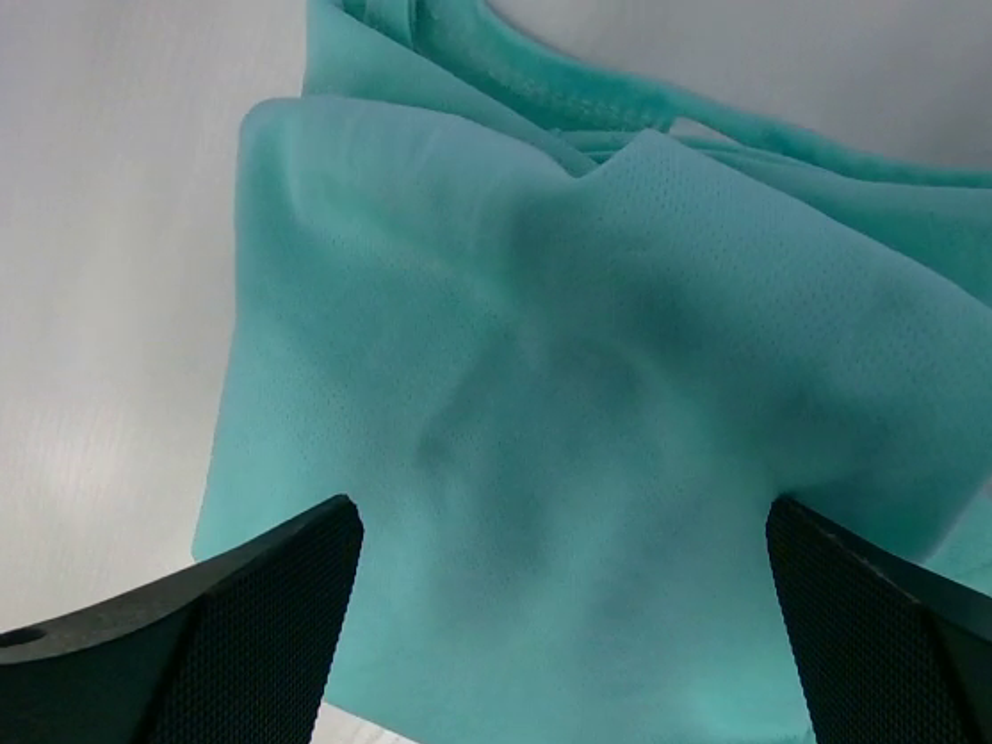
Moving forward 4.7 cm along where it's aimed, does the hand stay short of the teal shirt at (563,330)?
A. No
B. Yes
A. No

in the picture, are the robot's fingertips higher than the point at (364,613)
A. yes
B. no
A. yes

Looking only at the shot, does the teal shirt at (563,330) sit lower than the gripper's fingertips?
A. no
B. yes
A. no

